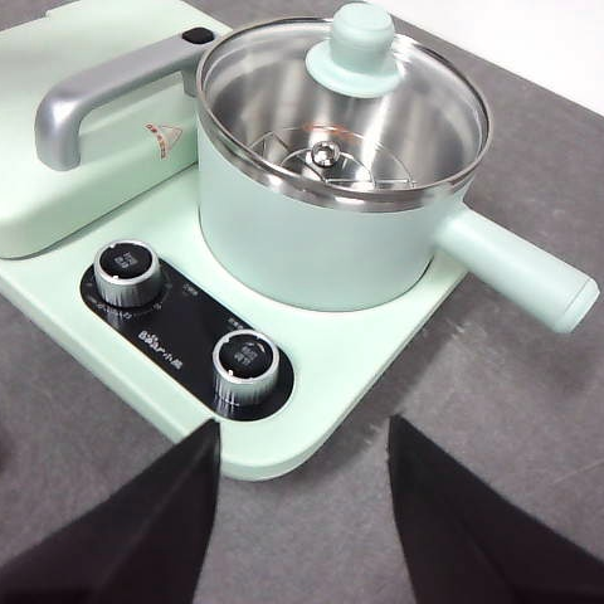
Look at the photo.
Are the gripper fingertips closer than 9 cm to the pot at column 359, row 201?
no

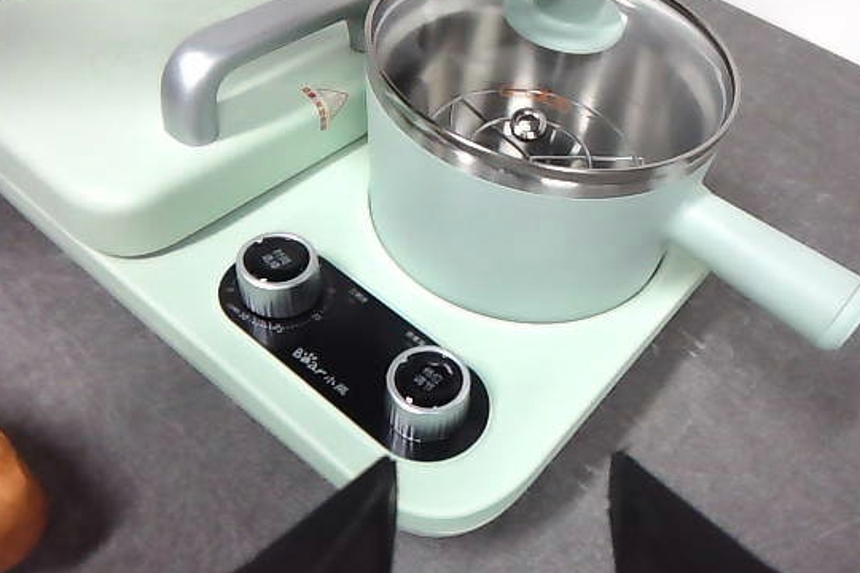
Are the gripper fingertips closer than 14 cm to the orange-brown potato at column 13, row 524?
no

